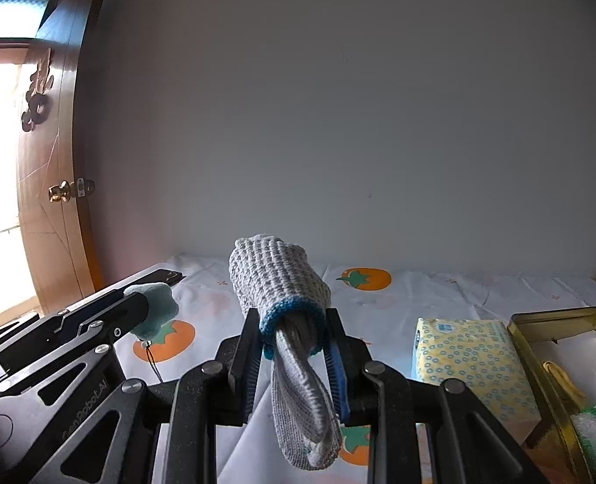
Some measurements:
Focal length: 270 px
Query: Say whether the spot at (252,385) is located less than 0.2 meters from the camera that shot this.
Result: yes
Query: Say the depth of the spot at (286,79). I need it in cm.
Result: Estimated at 45.3 centimeters.
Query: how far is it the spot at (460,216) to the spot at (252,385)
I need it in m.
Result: Roughly 0.470 meters.
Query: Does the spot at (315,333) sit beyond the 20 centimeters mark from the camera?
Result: no
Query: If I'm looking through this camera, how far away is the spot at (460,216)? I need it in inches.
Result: I'd say 16.6 inches.
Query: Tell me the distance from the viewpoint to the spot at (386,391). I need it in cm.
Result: Estimated at 6.4 centimeters.
